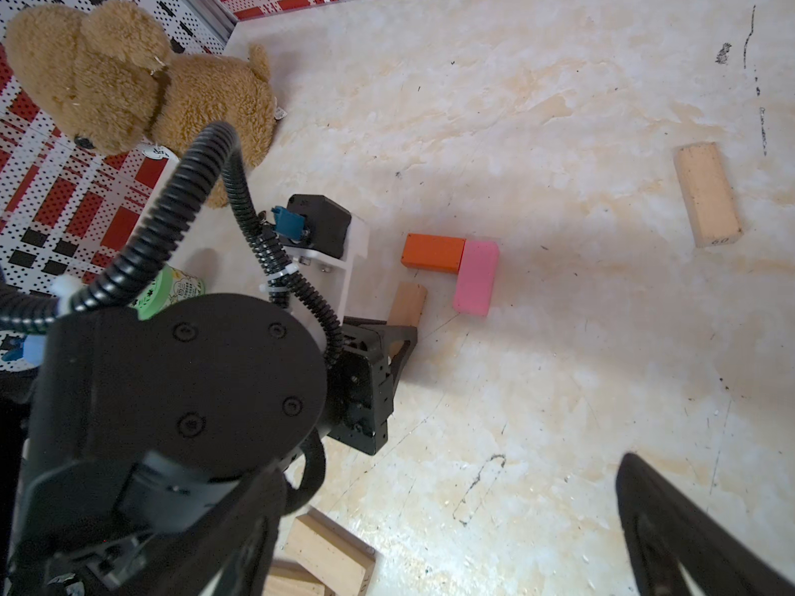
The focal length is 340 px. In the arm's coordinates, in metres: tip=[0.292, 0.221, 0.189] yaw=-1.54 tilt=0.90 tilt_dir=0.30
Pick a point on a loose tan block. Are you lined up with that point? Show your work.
Loose tan block: pixel (707, 200)
Going straight down, the gripper lands at: (521, 457)
Gap right in the image ≈ 0.151 m
Gap up in the image ≈ 0.163 m
Image right, in the arm's axes = (cos(yaw), sin(yaw)) = (cos(-1.54), sin(-1.54)) = (0.031, -1.000)
Image up, in the arm's axes = (-sin(yaw), cos(yaw)) = (1.000, 0.031)
Move = gap right · image right + gap up · image up = 0.151 · (0.031, -1.000) + 0.163 · (1.000, 0.031) = (0.168, -0.146) m
New position = tip + move = (0.292, 0.221) + (0.168, -0.146) = (0.460, 0.075) m
Distance to move = √(0.168² + (-0.146)²) = 0.223 m
Lined up (within 0.02 m)? 0.223 ≥ 0.02, so no
